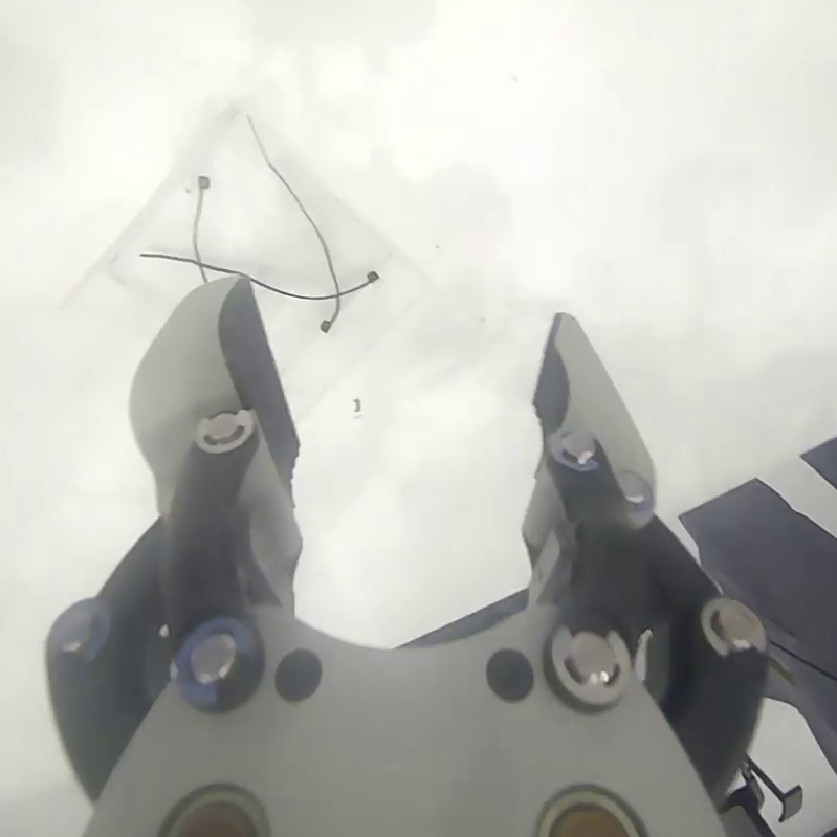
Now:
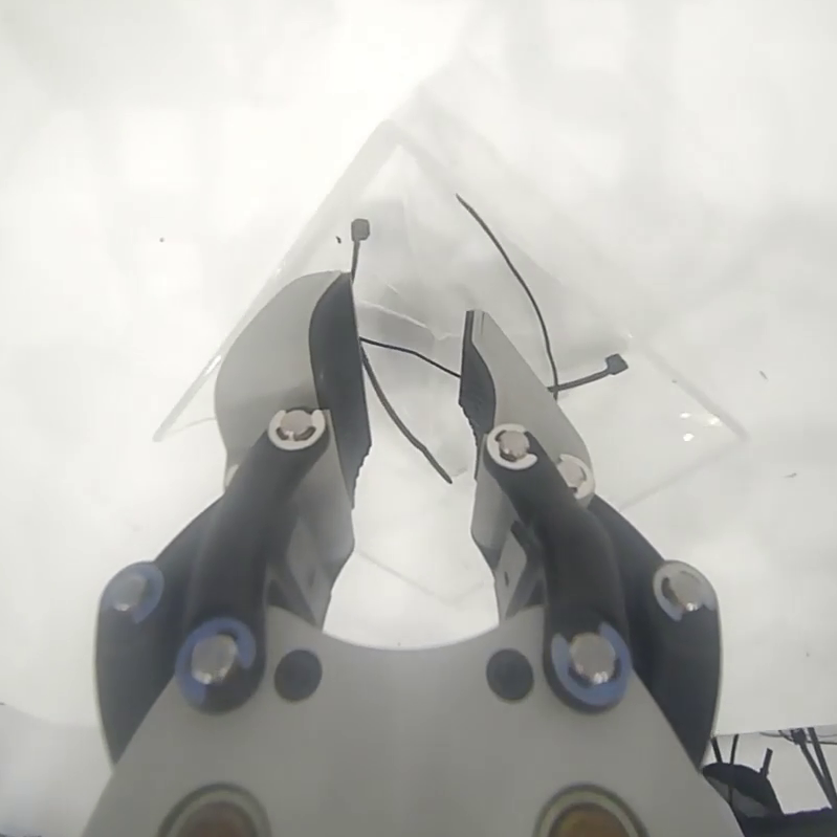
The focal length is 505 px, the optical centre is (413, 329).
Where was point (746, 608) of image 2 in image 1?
[522, 462]
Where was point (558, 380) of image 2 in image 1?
[339, 289]
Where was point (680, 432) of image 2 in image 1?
[435, 316]
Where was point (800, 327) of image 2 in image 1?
[483, 230]
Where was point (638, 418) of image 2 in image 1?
[406, 309]
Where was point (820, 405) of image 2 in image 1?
[512, 284]
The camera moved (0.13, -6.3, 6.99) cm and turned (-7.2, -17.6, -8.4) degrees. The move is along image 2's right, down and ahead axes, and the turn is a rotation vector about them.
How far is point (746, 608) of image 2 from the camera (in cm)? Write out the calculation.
Same point in image 1: (522, 462)
Lens distortion: too large to triangulate
Depth by eye ≈ 21.2 cm
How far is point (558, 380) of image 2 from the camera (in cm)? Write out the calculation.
Same point in image 1: (339, 289)
Lens distortion: small
Without the rotation = (339, 289) rotated by (7.2, 17.6, 8.4) degrees = (507, 224)
Disparity in y = 224 − 380 = -156 px
Pixels from centre = 224 − 329 = -105 px
Depth = (focal length × move down − pixels from centre × move ahead) ÷ disparity = (505 × (-6.3) − (-105) × 6.99) ÷ (-156) = (-3181.5 − (-733.95)) ÷ (-156) = -2447.55 ÷ (-156) = 15.7 cm
